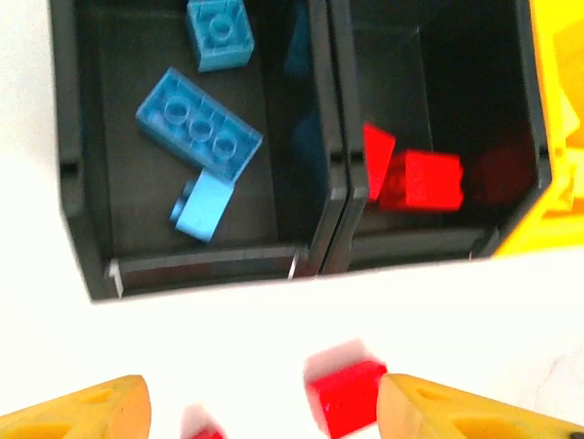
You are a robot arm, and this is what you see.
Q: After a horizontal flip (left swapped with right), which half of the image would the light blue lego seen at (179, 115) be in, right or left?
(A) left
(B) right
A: B
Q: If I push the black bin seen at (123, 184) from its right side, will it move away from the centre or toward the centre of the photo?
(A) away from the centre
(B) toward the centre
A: A
